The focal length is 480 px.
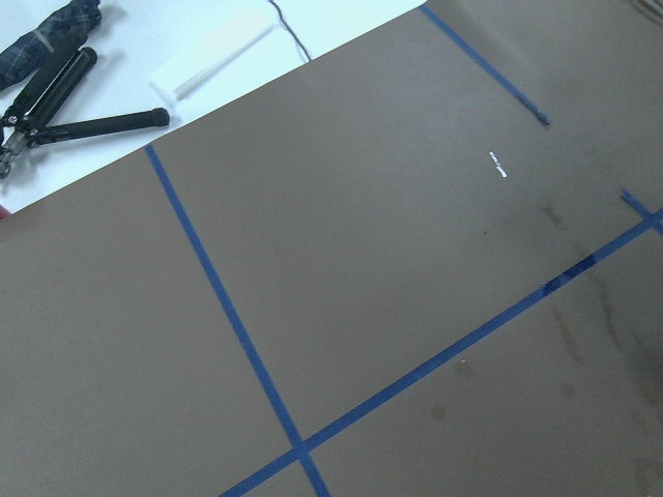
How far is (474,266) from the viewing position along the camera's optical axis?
0.471 m

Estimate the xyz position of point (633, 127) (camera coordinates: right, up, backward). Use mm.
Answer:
(326, 133, -519)

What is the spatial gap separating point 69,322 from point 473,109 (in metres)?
0.493

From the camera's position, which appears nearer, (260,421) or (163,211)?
(260,421)

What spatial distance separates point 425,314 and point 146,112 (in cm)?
42.7

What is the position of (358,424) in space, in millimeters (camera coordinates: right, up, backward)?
(23, -150, -419)

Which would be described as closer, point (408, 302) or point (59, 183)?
point (408, 302)

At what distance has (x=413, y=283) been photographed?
1.543 ft

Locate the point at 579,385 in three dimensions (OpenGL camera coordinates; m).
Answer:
(0.213, -0.116, -0.414)

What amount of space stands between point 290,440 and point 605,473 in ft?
0.846

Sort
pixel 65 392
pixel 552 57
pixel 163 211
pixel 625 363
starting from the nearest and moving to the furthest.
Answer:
pixel 625 363 → pixel 65 392 → pixel 163 211 → pixel 552 57

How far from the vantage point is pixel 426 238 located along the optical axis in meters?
0.489

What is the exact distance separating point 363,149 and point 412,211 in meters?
0.097

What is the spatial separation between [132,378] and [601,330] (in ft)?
1.427

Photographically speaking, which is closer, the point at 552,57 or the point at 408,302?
the point at 408,302

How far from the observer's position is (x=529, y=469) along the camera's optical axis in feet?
1.282

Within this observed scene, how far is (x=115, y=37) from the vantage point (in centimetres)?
69.2

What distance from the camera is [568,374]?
41.9cm

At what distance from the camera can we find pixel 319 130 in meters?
0.562

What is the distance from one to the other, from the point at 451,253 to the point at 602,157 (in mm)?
196

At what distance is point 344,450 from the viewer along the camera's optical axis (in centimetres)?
41.1

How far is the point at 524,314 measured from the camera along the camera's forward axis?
0.445 metres

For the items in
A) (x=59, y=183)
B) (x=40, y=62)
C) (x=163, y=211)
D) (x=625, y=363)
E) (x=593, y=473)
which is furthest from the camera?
(x=40, y=62)
